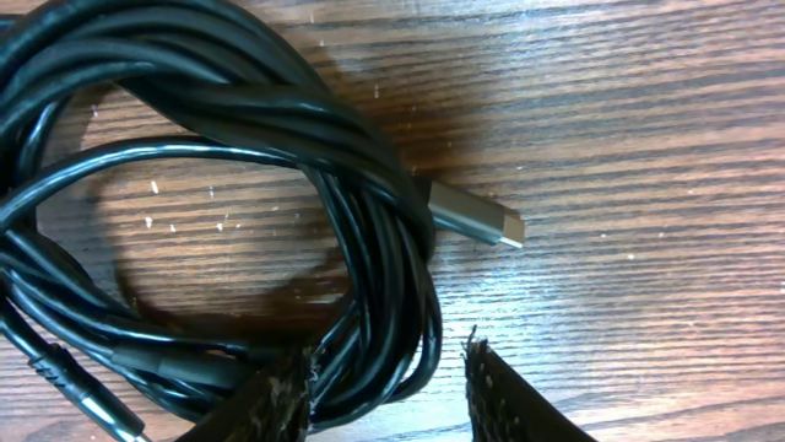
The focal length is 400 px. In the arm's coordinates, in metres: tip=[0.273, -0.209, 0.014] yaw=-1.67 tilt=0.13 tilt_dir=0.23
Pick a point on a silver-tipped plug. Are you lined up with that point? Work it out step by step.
Silver-tipped plug: at (478, 221)
Going straight down, the gripper lands at: (391, 346)
Error right in the picture ≈ 0.022 m
Error up in the picture ≈ 0.030 m
Picture right, in the arm's axes = (cos(yaw), sin(yaw)) = (cos(-1.67), sin(-1.67)) = (-0.099, -0.995)
Picture up, in the arm's axes = (-sin(yaw), cos(yaw)) = (0.995, -0.099)
Move = error right · picture right + error up · picture up = 0.022 · (-0.099, -0.995) + 0.030 · (0.995, -0.099) = (0.028, -0.025) m
New position = tip + move = (0.273, -0.209) + (0.028, -0.025) = (0.301, -0.234) m
Length of the move = √(0.028² + (-0.025)²) = 0.038 m
Lined up (within 0.02 m)? 0.038 ≥ 0.02, so no
